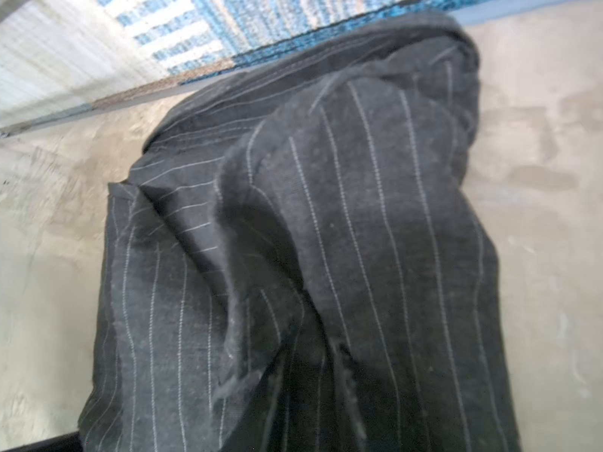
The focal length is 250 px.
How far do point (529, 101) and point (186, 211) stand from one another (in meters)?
0.159

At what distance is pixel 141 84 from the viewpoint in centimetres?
23.6

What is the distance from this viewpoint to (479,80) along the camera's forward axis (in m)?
0.101

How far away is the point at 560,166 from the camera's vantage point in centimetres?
8.4

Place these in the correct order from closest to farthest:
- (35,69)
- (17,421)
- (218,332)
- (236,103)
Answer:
(218,332) < (236,103) < (17,421) < (35,69)

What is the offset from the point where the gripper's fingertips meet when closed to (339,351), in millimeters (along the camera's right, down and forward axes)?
(11, -7, -4)

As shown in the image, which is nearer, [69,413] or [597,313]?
[597,313]

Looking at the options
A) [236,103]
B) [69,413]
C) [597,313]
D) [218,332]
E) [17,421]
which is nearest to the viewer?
[597,313]

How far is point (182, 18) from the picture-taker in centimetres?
17.0

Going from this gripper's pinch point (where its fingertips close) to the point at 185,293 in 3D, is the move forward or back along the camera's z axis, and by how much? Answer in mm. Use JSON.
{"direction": "forward", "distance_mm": 27}

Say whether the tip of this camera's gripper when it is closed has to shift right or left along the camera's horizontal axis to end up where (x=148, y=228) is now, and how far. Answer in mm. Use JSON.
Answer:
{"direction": "left", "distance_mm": 84}

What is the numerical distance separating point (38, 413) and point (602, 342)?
31.0 centimetres

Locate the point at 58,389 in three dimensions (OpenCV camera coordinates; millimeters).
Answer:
(-167, 105, 182)

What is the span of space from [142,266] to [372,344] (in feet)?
0.375

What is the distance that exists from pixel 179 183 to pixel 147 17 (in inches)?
4.70

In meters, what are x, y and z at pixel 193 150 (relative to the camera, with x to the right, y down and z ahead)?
(-0.061, -0.040, 0.145)

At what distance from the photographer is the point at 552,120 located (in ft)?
0.289

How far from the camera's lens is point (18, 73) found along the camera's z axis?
10.06 inches

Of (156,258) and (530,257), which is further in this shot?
(156,258)

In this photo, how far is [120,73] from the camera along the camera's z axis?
0.754 feet

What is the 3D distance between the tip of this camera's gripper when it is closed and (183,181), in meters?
0.111

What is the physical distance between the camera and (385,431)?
0.060m

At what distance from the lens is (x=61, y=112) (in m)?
0.300

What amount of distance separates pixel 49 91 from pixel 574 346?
1.426 feet

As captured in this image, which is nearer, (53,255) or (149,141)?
(149,141)

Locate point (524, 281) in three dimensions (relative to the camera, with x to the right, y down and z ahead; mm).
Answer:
(75, 17, 83)
